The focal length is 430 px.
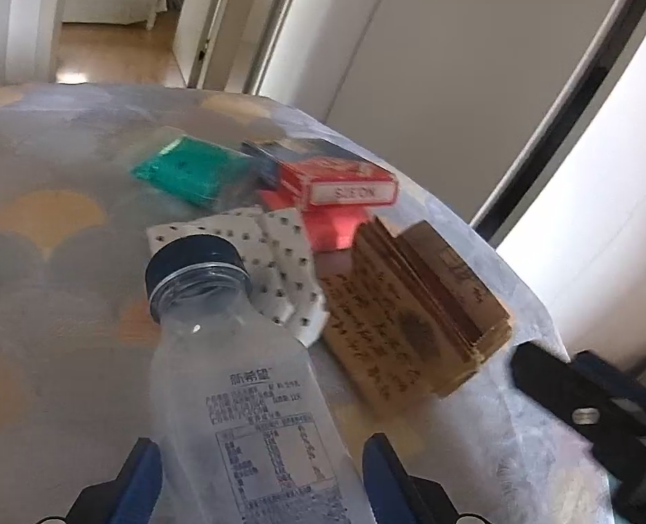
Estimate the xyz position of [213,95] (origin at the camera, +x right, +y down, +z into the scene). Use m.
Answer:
(-0.083, -0.138, 0.319)

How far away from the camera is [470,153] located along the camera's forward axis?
1.938ft

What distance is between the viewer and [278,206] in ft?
0.74

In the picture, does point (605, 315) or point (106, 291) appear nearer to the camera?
point (106, 291)

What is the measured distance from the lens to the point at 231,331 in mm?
120

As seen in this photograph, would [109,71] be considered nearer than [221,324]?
No

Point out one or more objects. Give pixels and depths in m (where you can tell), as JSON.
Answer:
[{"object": "white dotted wrapper", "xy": [278, 263], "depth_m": 0.171}, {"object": "red box", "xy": [337, 187], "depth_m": 0.212}, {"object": "green packet", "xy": [188, 170], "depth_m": 0.214}, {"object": "empty clear plastic bottle", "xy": [264, 491]}]

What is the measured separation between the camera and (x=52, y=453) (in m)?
0.11

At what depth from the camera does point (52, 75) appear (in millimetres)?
1733

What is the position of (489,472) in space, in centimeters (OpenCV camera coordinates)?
(8.5, 9.7, 17.7)

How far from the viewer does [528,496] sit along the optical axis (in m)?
0.18

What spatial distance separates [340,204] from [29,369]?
0.16 meters

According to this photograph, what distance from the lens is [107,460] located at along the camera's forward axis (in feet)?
0.38

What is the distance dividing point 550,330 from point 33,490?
32.9 centimetres

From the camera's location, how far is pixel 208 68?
1943mm

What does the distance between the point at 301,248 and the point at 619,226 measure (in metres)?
0.75

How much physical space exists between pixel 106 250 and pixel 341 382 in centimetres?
12.3

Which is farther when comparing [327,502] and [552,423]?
[552,423]
